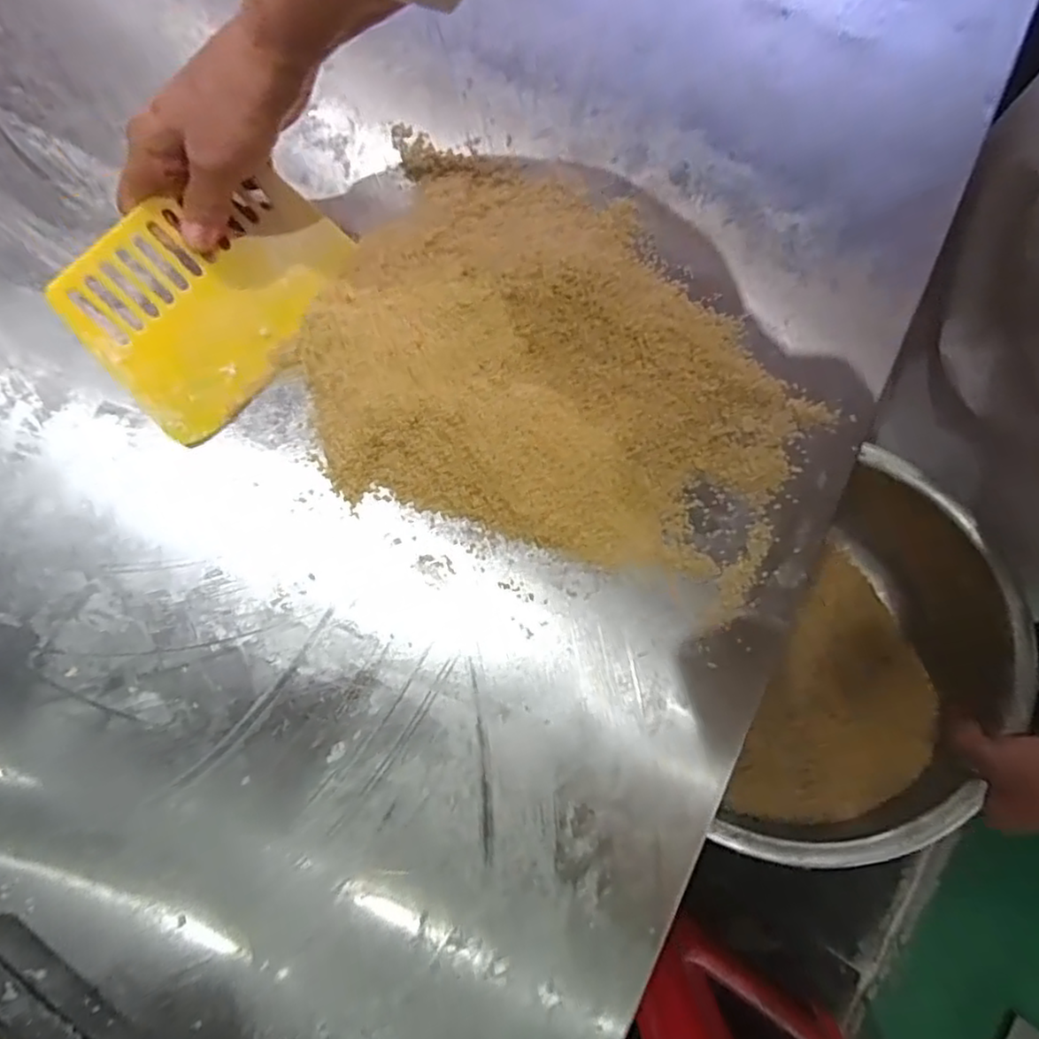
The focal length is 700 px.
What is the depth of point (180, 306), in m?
0.421
